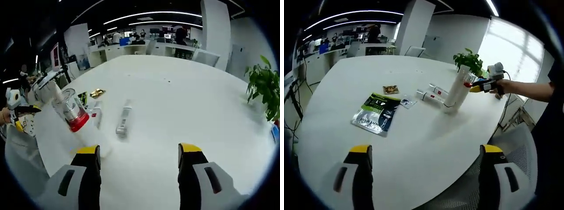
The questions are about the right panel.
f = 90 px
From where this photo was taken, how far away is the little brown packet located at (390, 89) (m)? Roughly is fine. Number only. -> 0.37
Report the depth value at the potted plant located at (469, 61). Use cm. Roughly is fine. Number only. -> 84
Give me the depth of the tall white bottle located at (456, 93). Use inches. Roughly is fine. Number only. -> 12
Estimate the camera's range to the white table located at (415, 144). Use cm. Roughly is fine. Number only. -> 22
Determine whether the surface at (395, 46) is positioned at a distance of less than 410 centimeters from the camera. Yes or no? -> yes
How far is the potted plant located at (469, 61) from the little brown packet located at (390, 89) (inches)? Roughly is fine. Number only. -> 35
